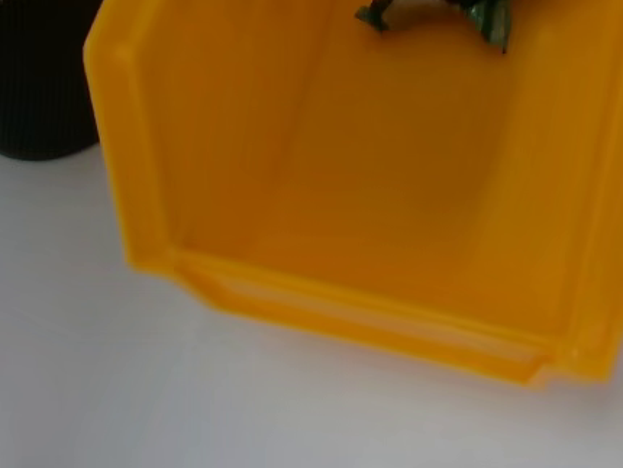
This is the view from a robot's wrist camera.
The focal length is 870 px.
The scene depth at the spot at pixel (310, 445) is 11.6 inches.
From where the picture was taken, the spot at pixel (106, 299) is about 12.9 inches away.
As the crow flies, the spot at pixel (329, 438) to the spot at pixel (615, 268) is 4.9 inches.
The distance from the camera to the spot at pixel (615, 268) is 8.2 inches.
The spot at pixel (361, 178) lies at roughly 12.8 inches from the camera.
The difference in camera distance, the spot at pixel (119, 341) minus the spot at pixel (526, 368), is 2.7 inches.
The distance from the spot at pixel (526, 368) to the spot at pixel (361, 178) is 4.1 inches.
The spot at pixel (329, 438) sits 11.6 inches from the camera.
